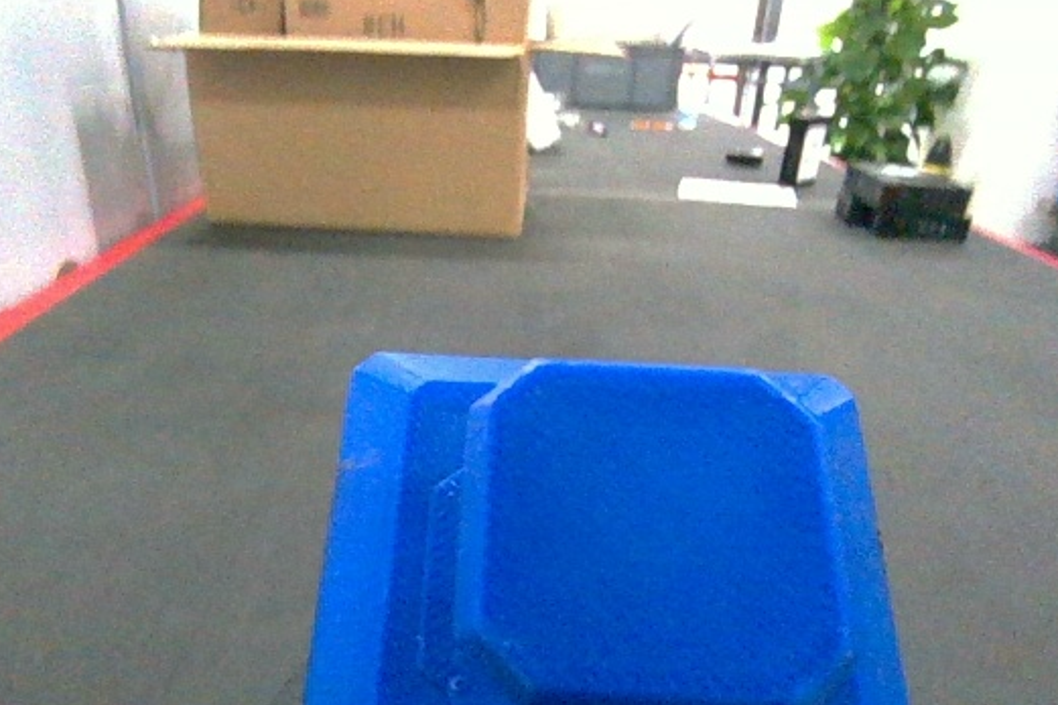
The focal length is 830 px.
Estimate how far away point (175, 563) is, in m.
0.49
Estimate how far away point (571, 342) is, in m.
0.83
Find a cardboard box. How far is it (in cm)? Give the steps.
Position in the image: (319, 11)
Endpoints: (286, 10), (475, 15)
Size in pixels = √((475 - 286)² + (15 - 10)²) = 189 px
Physical size ≈ 25.2 cm
Depth = focal length × physical size / size in pixels = 830 × 25.2 / 189 = 110.7 cm
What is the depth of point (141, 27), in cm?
116.2
